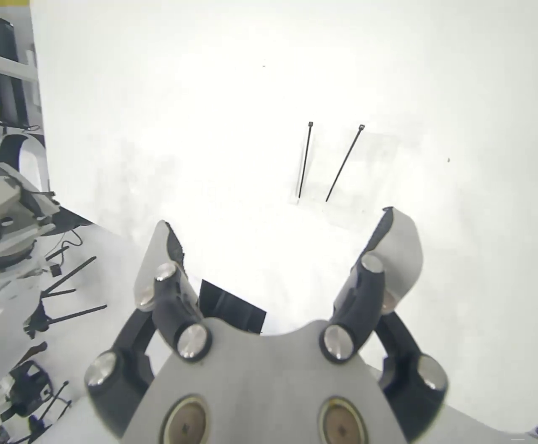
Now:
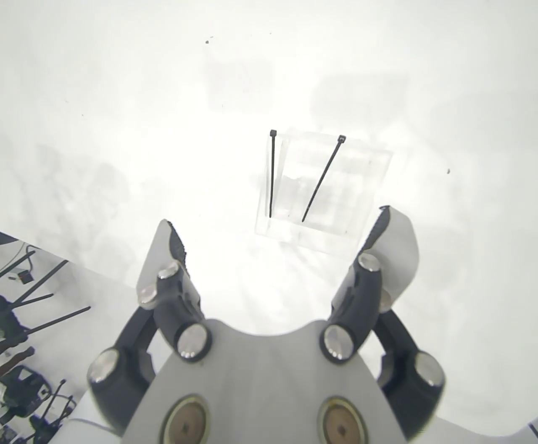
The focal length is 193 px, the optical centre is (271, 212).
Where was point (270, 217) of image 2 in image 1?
[299, 197]
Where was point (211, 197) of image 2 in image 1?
[251, 180]
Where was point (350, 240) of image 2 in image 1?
[367, 218]
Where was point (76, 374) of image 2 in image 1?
[78, 376]
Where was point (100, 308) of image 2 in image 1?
[116, 308]
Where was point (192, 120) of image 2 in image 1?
[244, 119]
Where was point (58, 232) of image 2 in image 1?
[116, 211]
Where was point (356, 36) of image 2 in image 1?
[375, 58]
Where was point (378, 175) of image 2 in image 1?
[392, 161]
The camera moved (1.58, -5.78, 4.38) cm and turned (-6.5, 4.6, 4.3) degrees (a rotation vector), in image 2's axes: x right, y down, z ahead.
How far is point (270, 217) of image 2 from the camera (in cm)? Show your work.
Match in image 1: (299, 197)
Lens distortion: small
With the camera's turn undone = (299, 197) rotated by (6.5, -4.6, -4.3) degrees = (282, 173)
Parallax in y = 173 - 217 = -44 px
Pixels from centre = 173 - 212 = -39 px
Depth = (focal length · move down - pixels from centre · move ahead) / parallax = (193 · (-5.78) - (-39) · 4.38) / (-44) = (-1115.54 - (-170.82)) / (-44) = -944.72 / (-44) = 21.5 cm
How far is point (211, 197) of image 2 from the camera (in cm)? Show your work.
Match in image 1: (251, 180)
Lens distortion: small
With the camera's turn undone = (251, 180) rotated by (6.5, -4.6, -4.3) degrees = (231, 159)
Parallax in y = 159 - 197 = -38 px
Pixels from centre = 159 - 212 = -53 px
Depth = (focal length · move down - pixels from centre · move ahead) / parallax = (193 · (-5.78) - (-53) · 4.38) / (-38) = (-1115.54 - (-232.14)) / (-38) = -883.4 / (-38) = 23.2 cm
